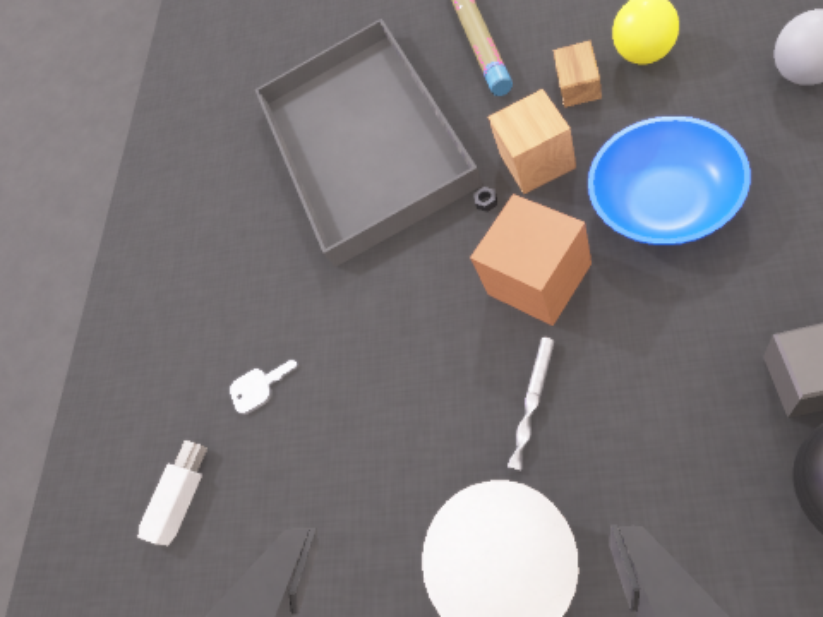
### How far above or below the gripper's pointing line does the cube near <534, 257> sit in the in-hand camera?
up 2.3 cm

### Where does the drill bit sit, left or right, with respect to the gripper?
right

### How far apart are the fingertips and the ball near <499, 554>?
~9.5 cm

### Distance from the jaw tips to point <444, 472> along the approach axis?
~15.4 cm

